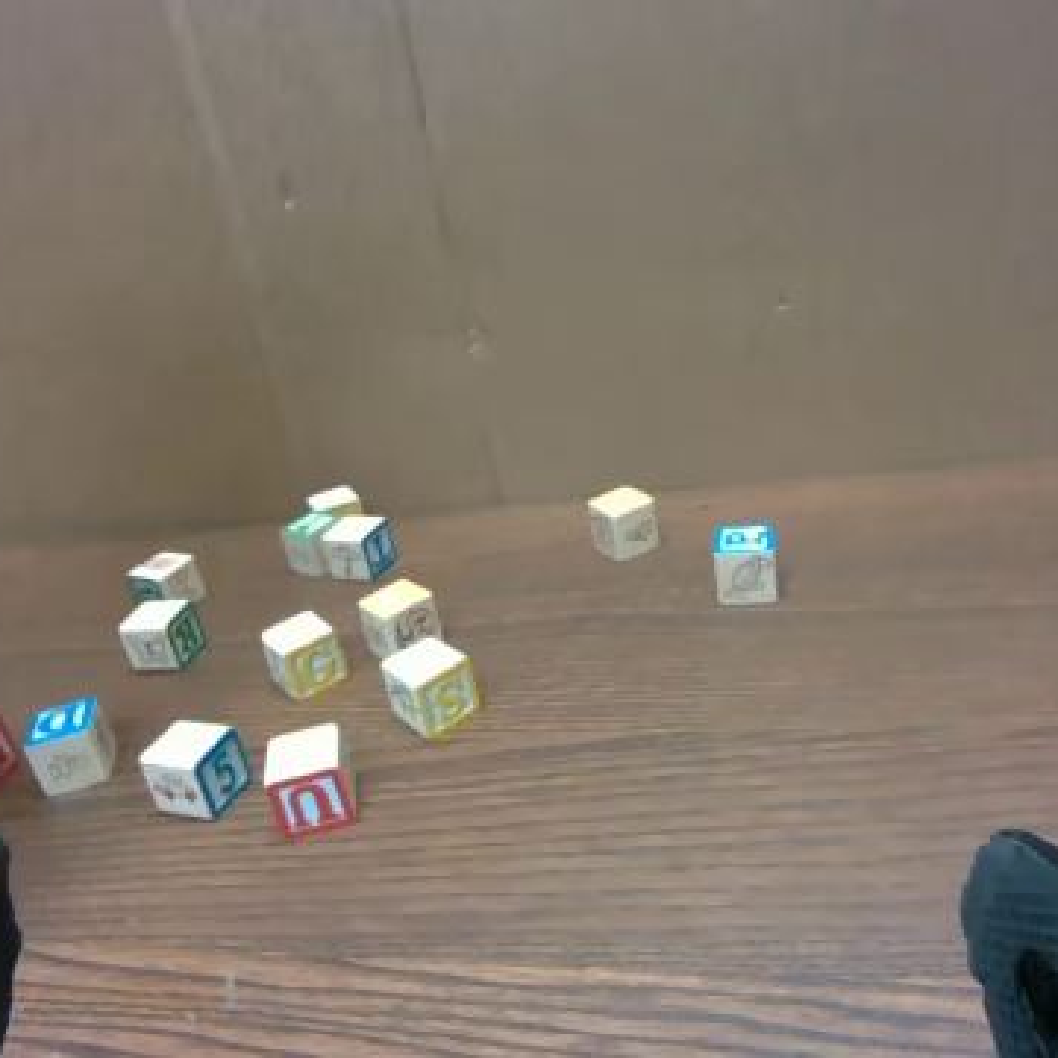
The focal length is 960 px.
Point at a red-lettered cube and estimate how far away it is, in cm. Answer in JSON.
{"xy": [304, 780], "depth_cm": 37.4}
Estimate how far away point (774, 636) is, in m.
0.456
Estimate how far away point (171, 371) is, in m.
0.674
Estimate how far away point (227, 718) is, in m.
0.477
